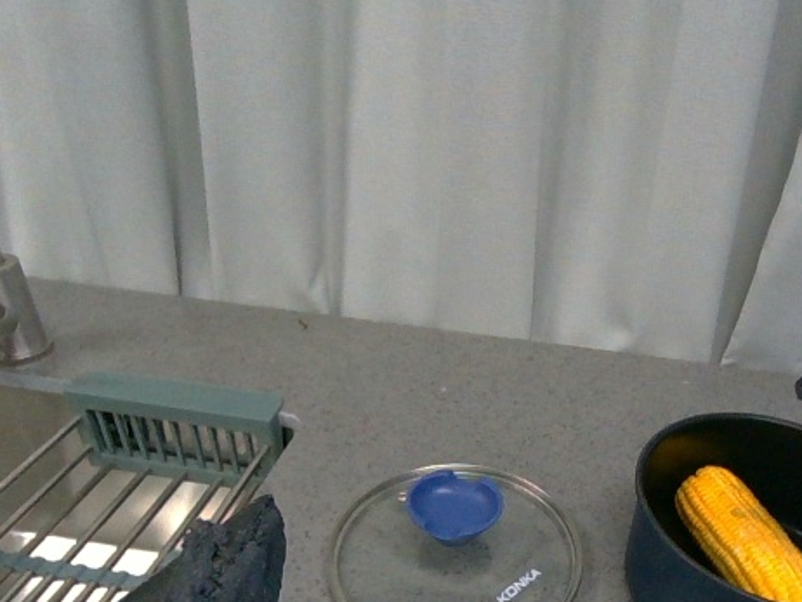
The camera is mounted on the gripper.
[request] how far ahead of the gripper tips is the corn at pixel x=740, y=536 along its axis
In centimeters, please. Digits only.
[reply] 24.1
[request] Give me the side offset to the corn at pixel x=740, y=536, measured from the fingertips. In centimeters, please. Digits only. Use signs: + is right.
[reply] 13.4
